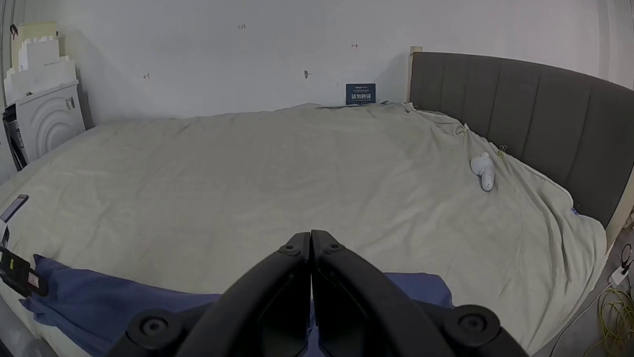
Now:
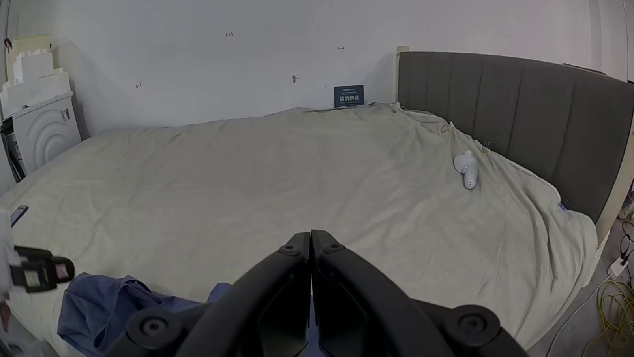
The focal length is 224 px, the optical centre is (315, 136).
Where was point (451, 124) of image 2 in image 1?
[465, 126]
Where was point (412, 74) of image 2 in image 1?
[426, 74]
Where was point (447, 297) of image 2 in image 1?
[471, 296]
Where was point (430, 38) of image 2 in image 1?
[443, 40]
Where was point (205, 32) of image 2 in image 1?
[217, 23]
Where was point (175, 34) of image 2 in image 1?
[186, 24]
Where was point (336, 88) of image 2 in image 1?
[348, 86]
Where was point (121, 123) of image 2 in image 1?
[127, 114]
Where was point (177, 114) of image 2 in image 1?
[185, 106]
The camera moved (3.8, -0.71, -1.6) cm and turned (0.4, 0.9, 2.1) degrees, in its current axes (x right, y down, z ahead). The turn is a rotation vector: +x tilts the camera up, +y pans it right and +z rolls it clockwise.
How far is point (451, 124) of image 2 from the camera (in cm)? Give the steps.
Same point in image 1: (465, 126)
Lens distortion: too large to triangulate
Depth: about 72.3 cm
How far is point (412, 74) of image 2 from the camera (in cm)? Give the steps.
Same point in image 1: (426, 74)
Lens distortion: too large to triangulate
Depth: about 99.6 cm
